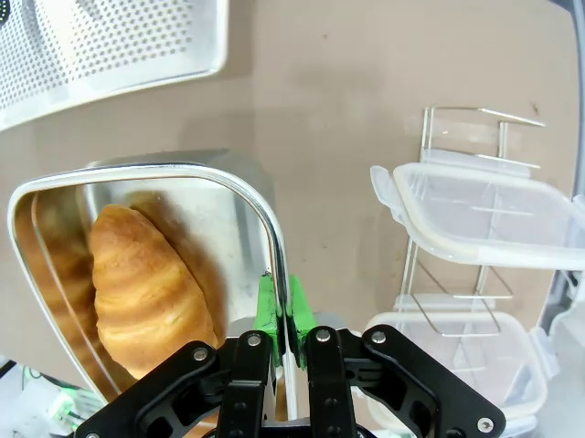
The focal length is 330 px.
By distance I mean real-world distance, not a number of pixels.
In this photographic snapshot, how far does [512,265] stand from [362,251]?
0.181m

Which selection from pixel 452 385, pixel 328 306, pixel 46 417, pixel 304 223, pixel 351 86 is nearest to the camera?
pixel 452 385

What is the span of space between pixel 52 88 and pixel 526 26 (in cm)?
54.0

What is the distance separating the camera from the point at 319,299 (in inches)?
14.13

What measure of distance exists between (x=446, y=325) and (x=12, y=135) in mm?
619

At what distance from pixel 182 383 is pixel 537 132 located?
387 millimetres

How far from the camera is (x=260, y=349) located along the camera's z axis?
0.331ft

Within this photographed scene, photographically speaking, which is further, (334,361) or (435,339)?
(435,339)

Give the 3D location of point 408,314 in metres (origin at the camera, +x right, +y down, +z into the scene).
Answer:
(0.124, 0.096, 0.336)

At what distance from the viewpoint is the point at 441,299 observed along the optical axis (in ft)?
1.139

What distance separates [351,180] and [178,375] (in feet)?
0.858

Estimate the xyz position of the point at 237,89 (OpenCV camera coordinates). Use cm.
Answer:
(-5.4, -13.1, 30.0)

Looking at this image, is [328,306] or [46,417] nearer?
[328,306]

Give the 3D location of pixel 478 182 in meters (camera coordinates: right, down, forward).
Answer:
(0.192, -0.045, 0.305)

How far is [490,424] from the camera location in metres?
0.064

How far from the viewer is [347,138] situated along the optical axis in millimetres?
306

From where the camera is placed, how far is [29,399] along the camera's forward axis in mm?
571

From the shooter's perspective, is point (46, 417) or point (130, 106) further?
point (46, 417)

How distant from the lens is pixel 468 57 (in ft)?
0.886

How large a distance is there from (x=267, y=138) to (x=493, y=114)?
9.18 inches

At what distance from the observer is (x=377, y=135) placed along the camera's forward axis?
30.3 centimetres

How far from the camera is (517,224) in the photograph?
1.030 feet

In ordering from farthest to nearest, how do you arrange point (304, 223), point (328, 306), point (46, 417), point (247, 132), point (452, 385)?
point (46, 417) → point (328, 306) → point (304, 223) → point (247, 132) → point (452, 385)
